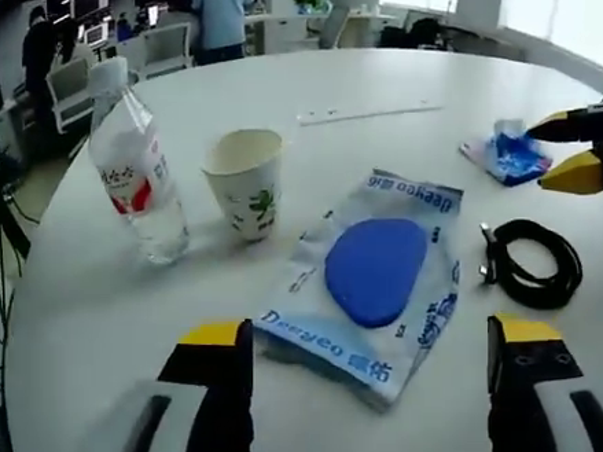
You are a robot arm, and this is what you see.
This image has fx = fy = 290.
(1) I'd like the distance from the camera to the crumpled blue wrapper at (513, 153).
[1] 0.328 m
[2] 0.186 m
[3] 0.106 m
Solution: 1
(2) I'd like the distance from the camera to the paper cup at (246, 182).
[1] 0.213 m
[2] 0.457 m
Solution: 1
(3) I'd like the distance from the camera to the flat white strip at (360, 111).
[1] 0.463 m
[2] 0.318 m
Solution: 1
